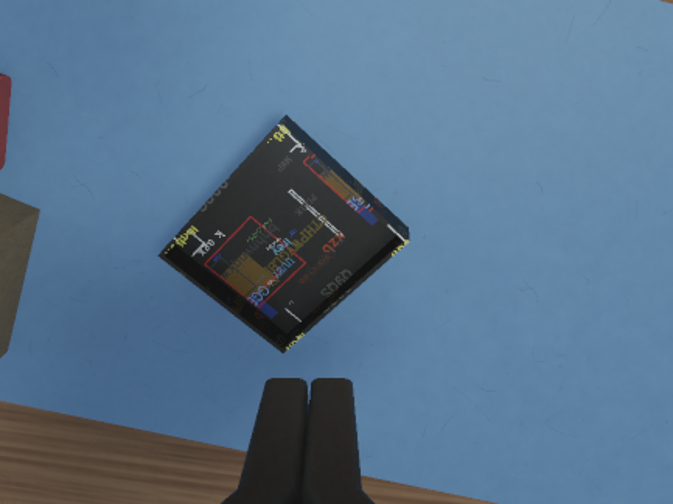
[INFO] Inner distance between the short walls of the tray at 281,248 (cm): 6.4
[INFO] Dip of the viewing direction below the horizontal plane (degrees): 63
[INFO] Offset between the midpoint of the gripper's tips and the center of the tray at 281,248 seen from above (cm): 2.2
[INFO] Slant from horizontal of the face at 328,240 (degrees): 0
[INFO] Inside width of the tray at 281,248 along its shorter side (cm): 5.6
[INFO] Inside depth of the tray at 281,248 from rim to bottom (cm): 1.0
